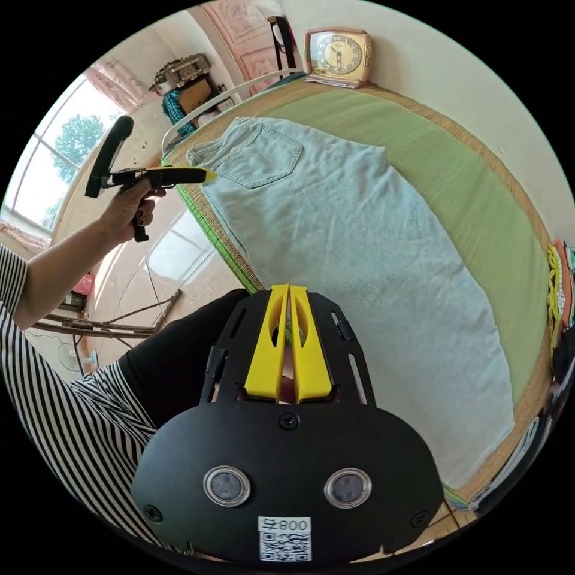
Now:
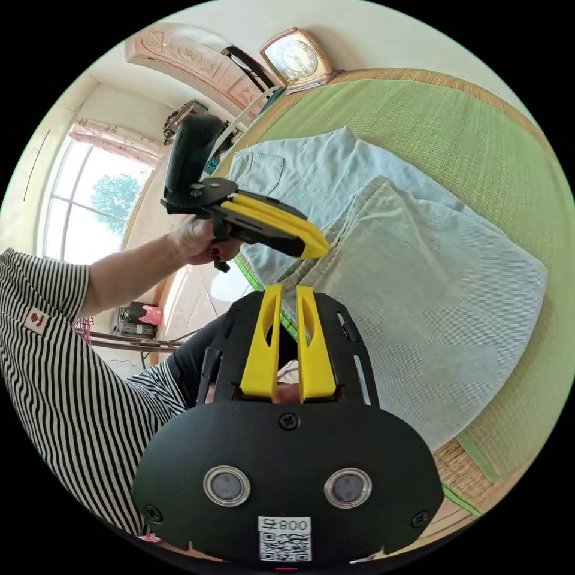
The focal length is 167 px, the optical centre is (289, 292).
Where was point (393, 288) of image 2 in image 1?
[405, 325]
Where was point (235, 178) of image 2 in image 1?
[231, 145]
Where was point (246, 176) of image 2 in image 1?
[247, 148]
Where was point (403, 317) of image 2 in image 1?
[409, 350]
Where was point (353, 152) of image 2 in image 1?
[385, 177]
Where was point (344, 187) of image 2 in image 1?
[370, 209]
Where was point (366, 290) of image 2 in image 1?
[385, 323]
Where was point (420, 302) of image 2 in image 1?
[422, 339]
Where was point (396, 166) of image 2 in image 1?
[424, 213]
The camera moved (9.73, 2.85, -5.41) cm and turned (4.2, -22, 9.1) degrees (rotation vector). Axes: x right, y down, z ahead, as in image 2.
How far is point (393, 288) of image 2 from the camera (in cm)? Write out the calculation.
Match in image 1: (405, 325)
Lens distortion: too large to triangulate
Depth ≈ 16.4 cm
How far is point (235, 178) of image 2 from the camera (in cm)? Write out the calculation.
Match in image 1: (231, 145)
Lens distortion: too large to triangulate
Depth ≈ 42.9 cm
